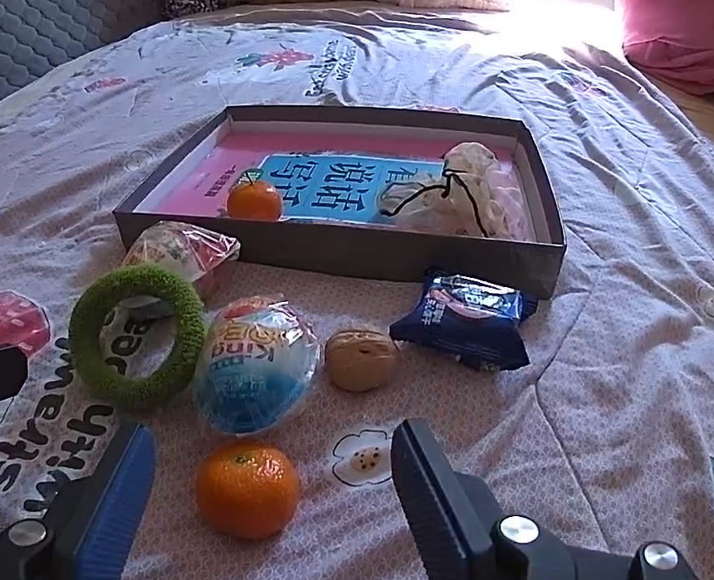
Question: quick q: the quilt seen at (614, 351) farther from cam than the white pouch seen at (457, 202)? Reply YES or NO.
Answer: NO.

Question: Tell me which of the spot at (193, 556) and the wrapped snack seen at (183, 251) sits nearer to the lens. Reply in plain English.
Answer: Looking at the spot at (193, 556) and the wrapped snack seen at (183, 251), what sits nearer the lens is the spot at (193, 556).

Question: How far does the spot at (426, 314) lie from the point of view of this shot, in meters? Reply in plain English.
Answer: From where the picture was taken, the spot at (426, 314) is about 0.247 meters away.

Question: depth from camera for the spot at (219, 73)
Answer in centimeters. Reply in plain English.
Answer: The z-distance from the camera to the spot at (219, 73) is 66.2 centimeters.

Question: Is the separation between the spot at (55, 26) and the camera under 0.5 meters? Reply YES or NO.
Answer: NO.

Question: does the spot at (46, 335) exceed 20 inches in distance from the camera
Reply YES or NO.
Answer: NO.

